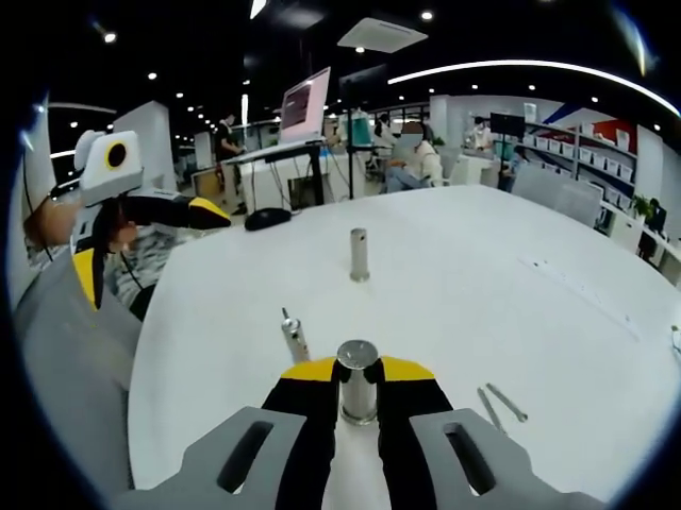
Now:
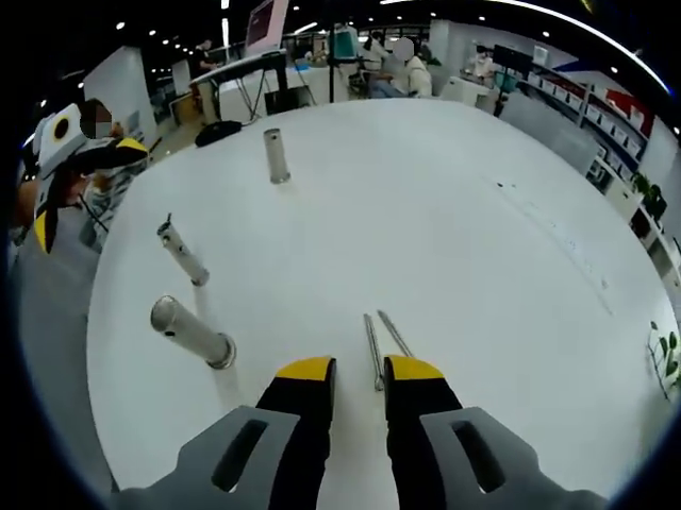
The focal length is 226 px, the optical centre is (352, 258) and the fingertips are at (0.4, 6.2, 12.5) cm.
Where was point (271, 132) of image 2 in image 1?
[359, 232]
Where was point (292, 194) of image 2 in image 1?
[372, 290]
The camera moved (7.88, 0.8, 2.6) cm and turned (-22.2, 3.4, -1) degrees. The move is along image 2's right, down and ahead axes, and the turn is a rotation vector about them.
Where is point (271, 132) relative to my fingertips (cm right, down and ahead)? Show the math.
In image 1: (359, 232)
Lens distortion: too large to triangulate
Estimated depth ≈ 20.1 cm
Right of the camera ≈ -8.5 cm
Down from the camera ≈ -13.4 cm
From the fingertips = (right, down, depth) − fingertips = (-8.5, -13.4, 20.1) − (0.4, 6.2, 12.5) = (-8.9, -19.6, 7.6) cm
Would the fingertips close on that exact spot? no
